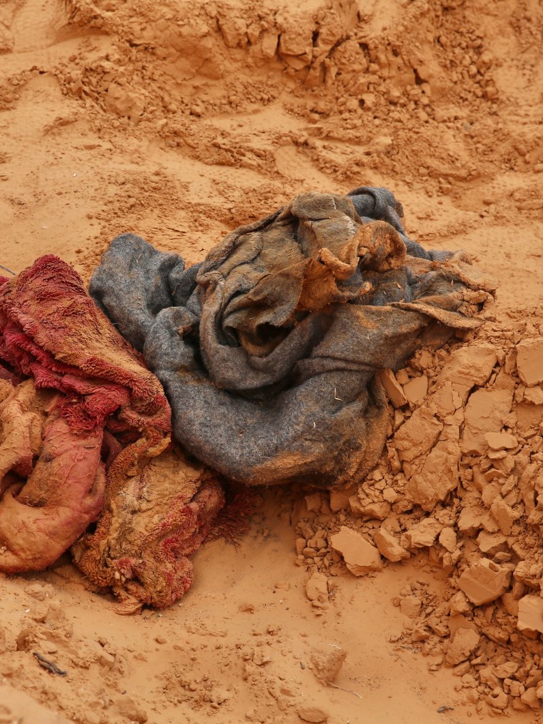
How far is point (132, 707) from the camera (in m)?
2.242
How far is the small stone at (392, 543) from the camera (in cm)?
290.8
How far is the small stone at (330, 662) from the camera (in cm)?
259.0
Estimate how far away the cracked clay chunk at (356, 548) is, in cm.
293.9
